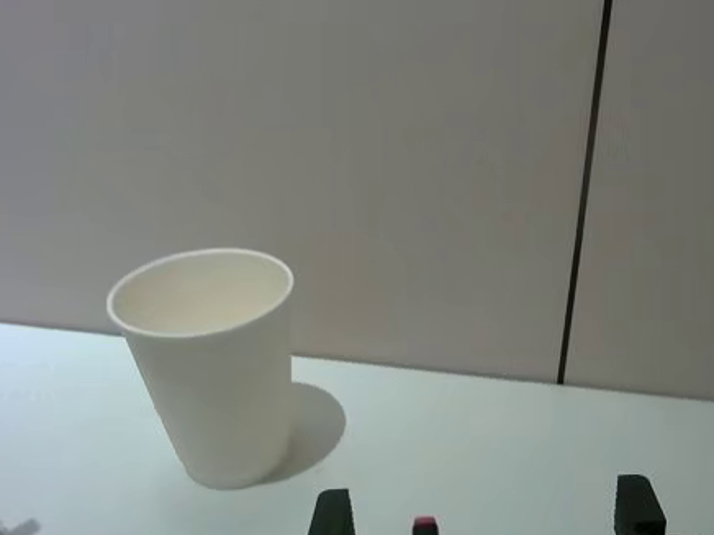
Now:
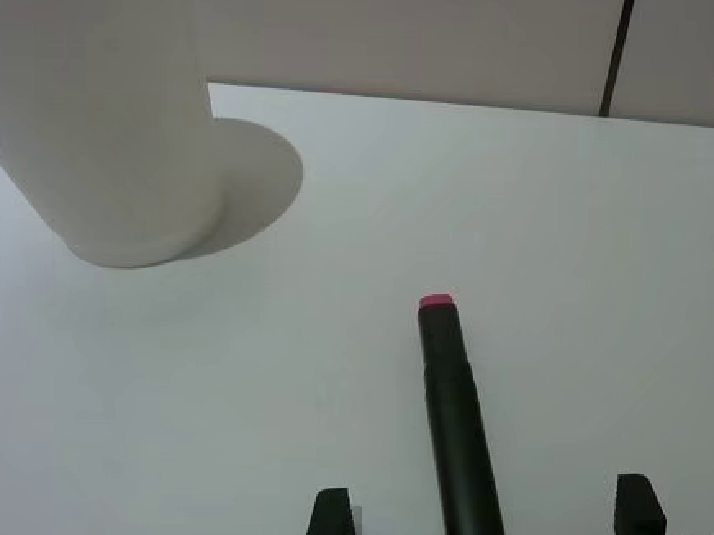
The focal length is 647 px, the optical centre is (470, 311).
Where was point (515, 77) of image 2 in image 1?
[496, 357]
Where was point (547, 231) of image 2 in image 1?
[510, 470]
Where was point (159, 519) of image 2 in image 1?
out of view
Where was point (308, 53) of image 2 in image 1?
[356, 339]
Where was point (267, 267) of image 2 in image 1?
[316, 491]
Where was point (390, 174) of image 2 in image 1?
[405, 426]
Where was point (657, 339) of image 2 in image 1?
out of view
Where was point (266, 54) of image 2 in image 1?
[328, 339]
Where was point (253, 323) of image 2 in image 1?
[303, 530]
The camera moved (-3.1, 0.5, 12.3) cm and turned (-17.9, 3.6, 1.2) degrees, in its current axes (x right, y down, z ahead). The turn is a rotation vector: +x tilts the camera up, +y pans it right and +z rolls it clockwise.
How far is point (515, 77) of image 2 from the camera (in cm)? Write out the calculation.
Same point in image 1: (496, 357)
Lens distortion: small
Corrected for the turn = (496, 357) rotated by (17.9, -3.6, -1.2) degrees = (454, 152)
Disparity in y = 152 - 77 = 75 px
Pixels from centre = 152 - 311 = -159 px
Depth = (focal length · move down - pixels from centre · move ahead) / disparity = (647 · 0.5 - (-159) · 12.3) / 75 = (323.5 - (-1955.7)) / 75 = 2279.2 / 75 = 30.4 cm
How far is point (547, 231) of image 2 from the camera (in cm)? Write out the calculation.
Same point in image 1: (510, 470)
Lens distortion: small
Corrected for the turn = (510, 470) rotated by (17.9, -3.6, -1.2) degrees = (470, 264)
Disparity in x = 470 - 547 = -77 px
Pixels from centre = 470 - 470 = 0 px
Depth = (focal length · move right - pixels from centre · move ahead) / disparity = (647 · (-3.1) - 0 · 12.3) / (-77) = (-2005.7 - 0) / (-77) = -2005.7 / (-77) = 26.0 cm
